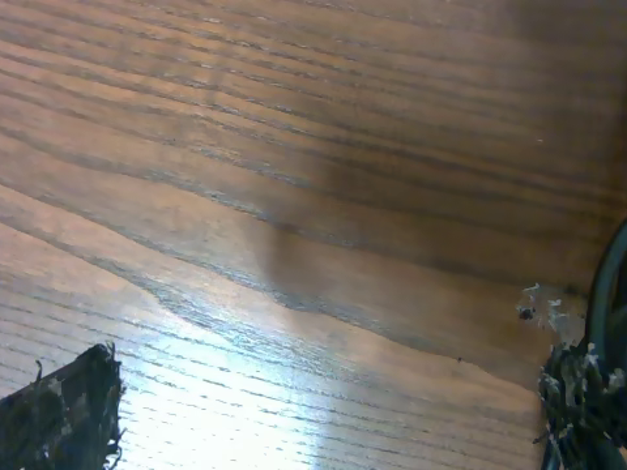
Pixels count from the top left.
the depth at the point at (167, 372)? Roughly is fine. 16 cm
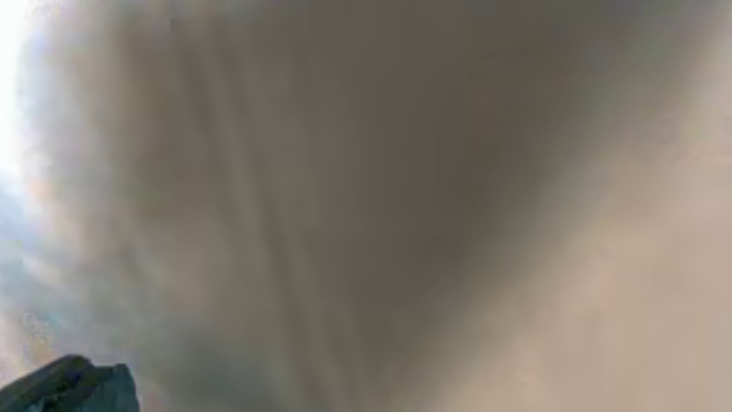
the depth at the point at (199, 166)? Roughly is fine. 17 cm
